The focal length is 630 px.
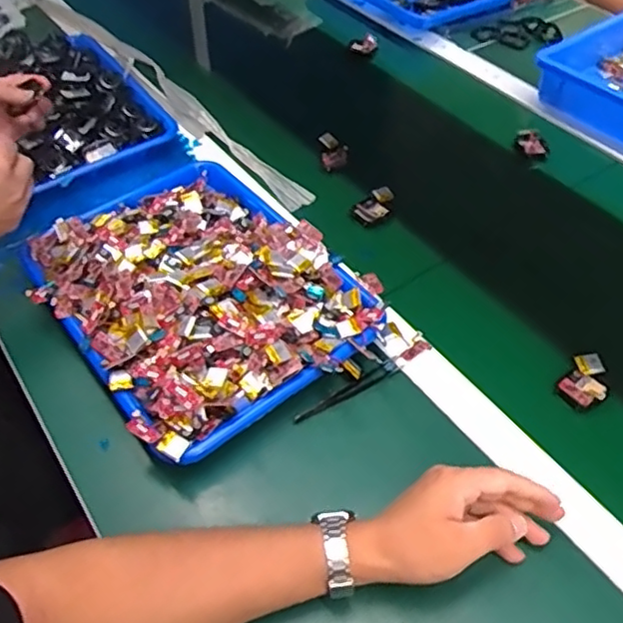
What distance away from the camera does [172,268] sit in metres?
0.606

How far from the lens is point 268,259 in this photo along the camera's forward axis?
62.0cm

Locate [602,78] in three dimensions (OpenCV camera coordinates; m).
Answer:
(0.406, -0.325, 0.879)

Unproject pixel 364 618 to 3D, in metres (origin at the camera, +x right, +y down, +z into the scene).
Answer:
(0.038, 0.218, 0.448)

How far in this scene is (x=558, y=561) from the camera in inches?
18.51

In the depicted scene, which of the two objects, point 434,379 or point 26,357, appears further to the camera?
point 26,357

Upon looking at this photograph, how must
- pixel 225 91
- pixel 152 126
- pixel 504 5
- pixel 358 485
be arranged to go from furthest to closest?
pixel 225 91
pixel 504 5
pixel 152 126
pixel 358 485

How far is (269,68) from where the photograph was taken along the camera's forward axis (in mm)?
1495

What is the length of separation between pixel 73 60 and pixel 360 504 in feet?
2.396

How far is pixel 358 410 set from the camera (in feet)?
1.811

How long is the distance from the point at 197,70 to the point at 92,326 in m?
1.219

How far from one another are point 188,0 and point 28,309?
1066mm

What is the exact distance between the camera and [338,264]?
0.623 meters

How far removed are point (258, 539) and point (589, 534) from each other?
0.256 metres

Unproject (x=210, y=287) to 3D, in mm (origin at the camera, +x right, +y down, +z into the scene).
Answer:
(-93, -22, 580)

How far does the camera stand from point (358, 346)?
568mm

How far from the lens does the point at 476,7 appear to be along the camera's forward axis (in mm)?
974

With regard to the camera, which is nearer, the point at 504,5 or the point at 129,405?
the point at 129,405

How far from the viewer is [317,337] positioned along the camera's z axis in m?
0.579

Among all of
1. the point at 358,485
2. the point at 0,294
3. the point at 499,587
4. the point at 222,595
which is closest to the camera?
the point at 222,595

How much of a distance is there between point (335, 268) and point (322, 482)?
212mm

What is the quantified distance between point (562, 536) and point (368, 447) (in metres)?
0.161

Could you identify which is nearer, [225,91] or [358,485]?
[358,485]
